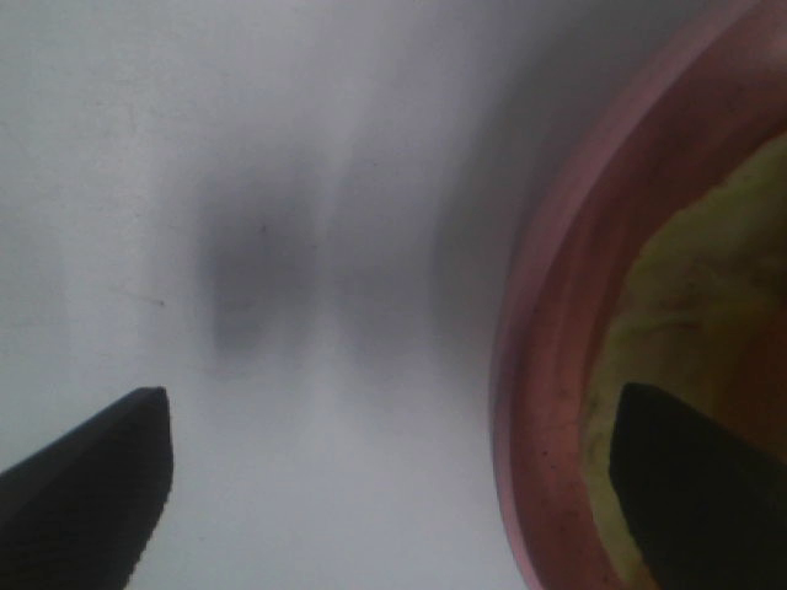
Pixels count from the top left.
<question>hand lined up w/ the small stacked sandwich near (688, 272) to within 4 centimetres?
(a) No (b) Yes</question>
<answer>(a) No</answer>
